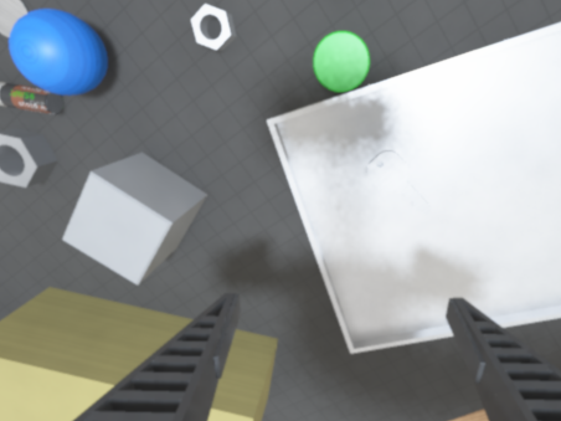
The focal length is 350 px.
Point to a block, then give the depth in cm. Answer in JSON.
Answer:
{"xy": [133, 215], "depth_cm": 19.8}

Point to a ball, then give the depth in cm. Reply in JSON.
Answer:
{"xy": [57, 51], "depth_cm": 18.5}

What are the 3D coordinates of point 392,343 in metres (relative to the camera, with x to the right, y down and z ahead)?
(0.079, 0.092, 0.241)

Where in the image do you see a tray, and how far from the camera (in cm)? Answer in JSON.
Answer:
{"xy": [479, 180], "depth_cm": 19.6}

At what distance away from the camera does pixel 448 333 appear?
22.9 centimetres

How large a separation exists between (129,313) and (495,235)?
0.26 metres

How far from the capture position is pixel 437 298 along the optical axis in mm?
229

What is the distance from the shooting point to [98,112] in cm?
23.5

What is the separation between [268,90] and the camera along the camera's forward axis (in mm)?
207

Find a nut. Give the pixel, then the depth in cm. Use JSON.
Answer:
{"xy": [202, 27], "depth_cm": 19.7}

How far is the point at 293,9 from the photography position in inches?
7.41

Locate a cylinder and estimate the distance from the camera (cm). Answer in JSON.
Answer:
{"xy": [341, 61], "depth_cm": 17.4}

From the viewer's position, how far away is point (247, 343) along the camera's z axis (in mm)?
265

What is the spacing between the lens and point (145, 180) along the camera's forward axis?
0.21 meters

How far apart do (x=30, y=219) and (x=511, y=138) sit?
1.068ft

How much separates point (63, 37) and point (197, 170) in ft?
0.31

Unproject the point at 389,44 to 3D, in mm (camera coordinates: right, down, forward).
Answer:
(59, -90, 184)

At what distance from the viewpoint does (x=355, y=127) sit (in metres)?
0.20
